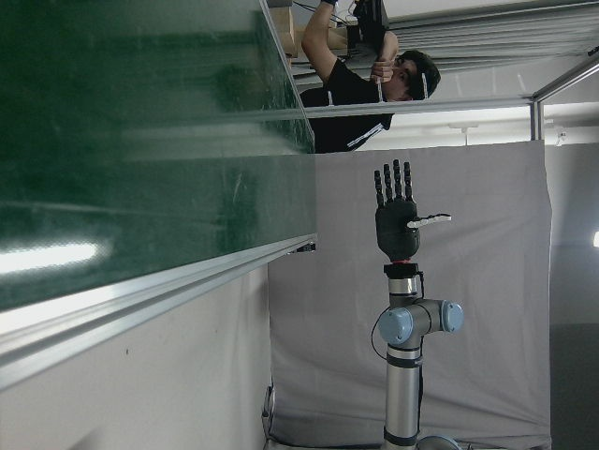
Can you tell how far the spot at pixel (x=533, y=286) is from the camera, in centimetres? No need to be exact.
140 cm.
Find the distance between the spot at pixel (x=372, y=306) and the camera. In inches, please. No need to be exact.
57 in.
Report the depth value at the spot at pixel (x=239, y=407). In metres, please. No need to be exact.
1.07 m.
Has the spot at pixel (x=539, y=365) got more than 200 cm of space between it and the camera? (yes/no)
No.
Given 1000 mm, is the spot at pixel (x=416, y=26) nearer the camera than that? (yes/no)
No.
